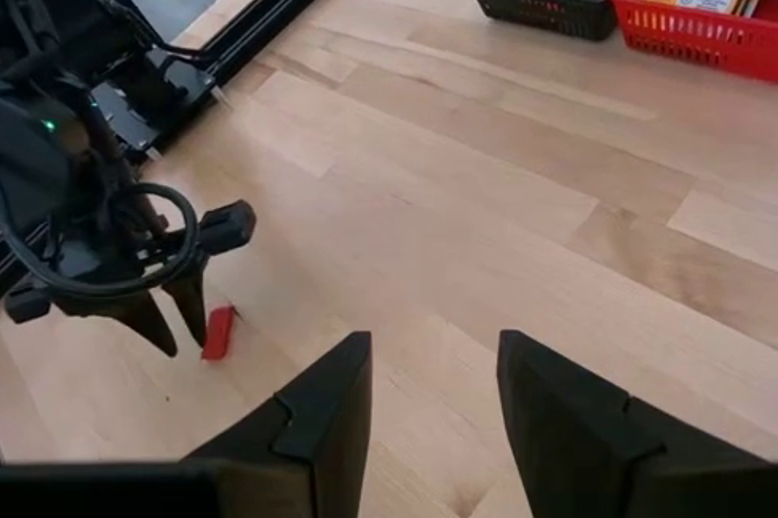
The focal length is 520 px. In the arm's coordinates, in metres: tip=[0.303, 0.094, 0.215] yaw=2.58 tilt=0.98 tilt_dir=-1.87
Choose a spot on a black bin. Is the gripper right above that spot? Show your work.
Black bin: pixel (574, 15)
Spot straight below the gripper: (561, 503)
Gap right in the image ≈ 0.079 m
Gap up in the image ≈ 0.387 m
Image right, in the arm's axes = (cos(yaw), sin(yaw)) = (cos(2.58), sin(2.58)) = (-0.846, 0.533)
Image up, in the arm's axes = (-sin(yaw), cos(yaw)) = (-0.533, -0.846)
Move = gap right × image right + gap up × image up = 0.079 × (-0.846, 0.533) + 0.387 × (-0.533, -0.846) = (-0.273, -0.285) m
New position = tip + move = (0.303, 0.094) + (-0.273, -0.285) = (0.030, -0.191) m
Length of the move = √((-0.273)² + (-0.285)²) = 0.395 m
Lined up (within 0.02 m)? 0.395 ≥ 0.02, so no
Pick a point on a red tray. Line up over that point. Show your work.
Red tray: pixel (758, 47)
Spot straight below the gripper: (561, 503)
Gap right in the image ≈ 0.188 m
Gap up in the image ≈ 0.286 m
Image right, in the arm's axes = (cos(yaw), sin(yaw)) = (cos(2.58), sin(2.58)) = (-0.846, 0.533)
Image up, in the arm's axes = (-sin(yaw), cos(yaw)) = (-0.533, -0.846)
Move = gap right × image right + gap up × image up = 0.188 × (-0.846, 0.533) + 0.286 × (-0.533, -0.846) = (-0.311, -0.142) m
New position = tip + move = (0.303, 0.094) + (-0.311, -0.142) = (-0.008, -0.048) m
Length of the move = √((-0.311)² + (-0.142)²) = 0.342 m
Lined up before moving (within 0.02 m)? 0.342 ≥ 0.02, so no
